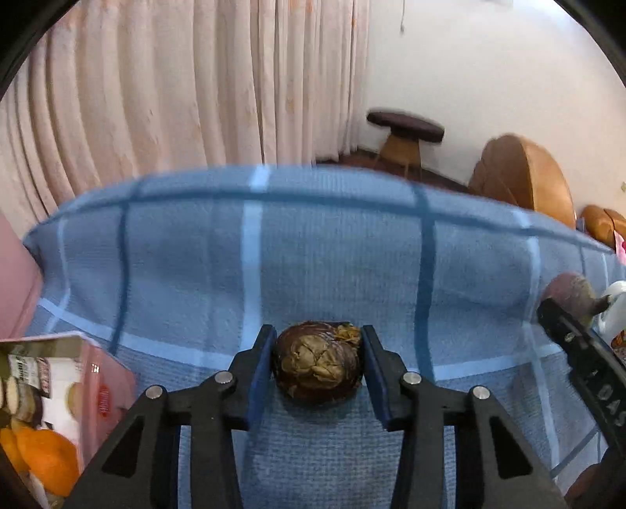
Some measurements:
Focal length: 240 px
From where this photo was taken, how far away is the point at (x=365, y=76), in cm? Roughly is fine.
From the viewpoint of this photo, the point at (x=365, y=76) is 160 cm away.

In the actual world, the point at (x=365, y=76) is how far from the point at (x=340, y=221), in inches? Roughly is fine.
Measured in 3D, the distance from the point at (x=365, y=76) to the point at (x=340, y=221) is 90 in.

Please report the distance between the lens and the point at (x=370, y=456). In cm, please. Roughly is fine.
The point at (x=370, y=456) sits 10 cm from the camera.

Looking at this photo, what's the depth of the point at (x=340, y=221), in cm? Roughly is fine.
From the lens, the point at (x=340, y=221) is about 14 cm away.

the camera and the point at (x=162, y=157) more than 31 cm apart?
yep

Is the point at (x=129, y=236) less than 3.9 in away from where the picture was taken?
nope

